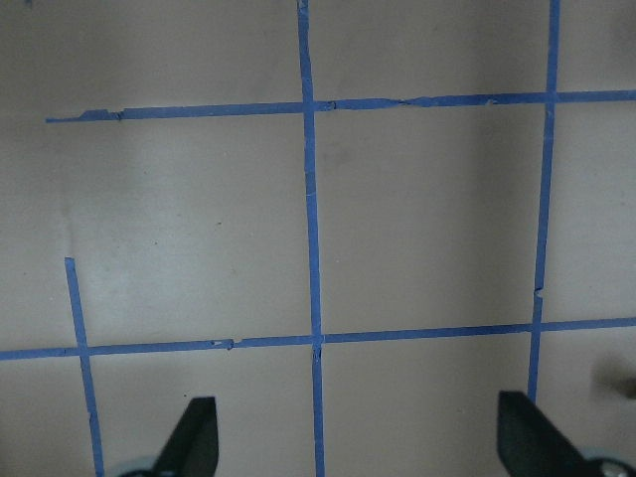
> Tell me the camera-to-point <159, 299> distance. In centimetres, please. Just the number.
47.9
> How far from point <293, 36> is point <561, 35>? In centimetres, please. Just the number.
25.7
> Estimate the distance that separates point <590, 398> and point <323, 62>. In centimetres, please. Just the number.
47.0
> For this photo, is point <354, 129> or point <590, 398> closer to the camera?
point <354, 129>
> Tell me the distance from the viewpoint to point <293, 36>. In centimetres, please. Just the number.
43.2
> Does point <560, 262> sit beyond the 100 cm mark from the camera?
no
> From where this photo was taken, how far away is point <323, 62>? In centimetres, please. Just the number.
43.8
